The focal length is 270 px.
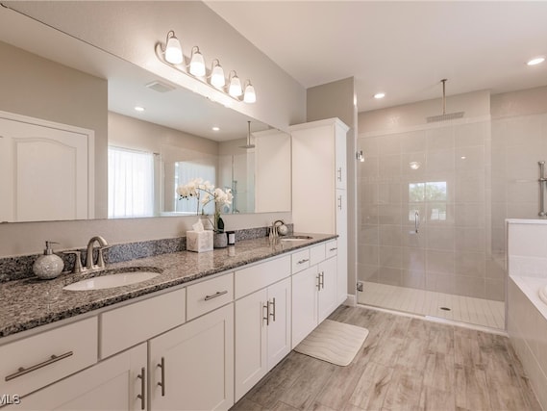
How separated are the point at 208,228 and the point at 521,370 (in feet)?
8.05

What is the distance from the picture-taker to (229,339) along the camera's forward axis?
136 centimetres

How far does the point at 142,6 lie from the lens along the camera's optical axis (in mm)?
1521

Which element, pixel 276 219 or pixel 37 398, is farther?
pixel 276 219

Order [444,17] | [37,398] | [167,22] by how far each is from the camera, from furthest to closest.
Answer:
[444,17] > [167,22] > [37,398]

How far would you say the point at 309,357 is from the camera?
6.92ft

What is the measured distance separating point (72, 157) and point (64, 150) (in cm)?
5

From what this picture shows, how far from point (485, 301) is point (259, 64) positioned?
372 centimetres

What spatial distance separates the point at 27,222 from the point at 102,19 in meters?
1.05

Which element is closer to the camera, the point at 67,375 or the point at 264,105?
the point at 67,375

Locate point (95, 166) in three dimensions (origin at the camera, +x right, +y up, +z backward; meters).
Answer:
(-0.91, 0.20, -1.34)

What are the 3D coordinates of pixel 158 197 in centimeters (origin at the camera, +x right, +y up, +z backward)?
(-72, 5, -166)

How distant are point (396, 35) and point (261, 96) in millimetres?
1248

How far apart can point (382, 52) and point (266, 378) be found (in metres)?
2.93

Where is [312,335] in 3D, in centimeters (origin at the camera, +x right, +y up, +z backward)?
(35, -116, -244)

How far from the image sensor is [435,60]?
9.11ft

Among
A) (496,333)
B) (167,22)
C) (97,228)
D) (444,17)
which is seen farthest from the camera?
(496,333)

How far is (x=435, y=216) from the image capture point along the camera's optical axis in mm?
3660

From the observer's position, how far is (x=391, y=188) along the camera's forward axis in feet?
12.7

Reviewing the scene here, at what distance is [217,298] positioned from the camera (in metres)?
1.29

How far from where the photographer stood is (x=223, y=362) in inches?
52.3

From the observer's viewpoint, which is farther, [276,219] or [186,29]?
[276,219]

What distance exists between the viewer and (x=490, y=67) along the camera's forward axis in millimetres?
2940
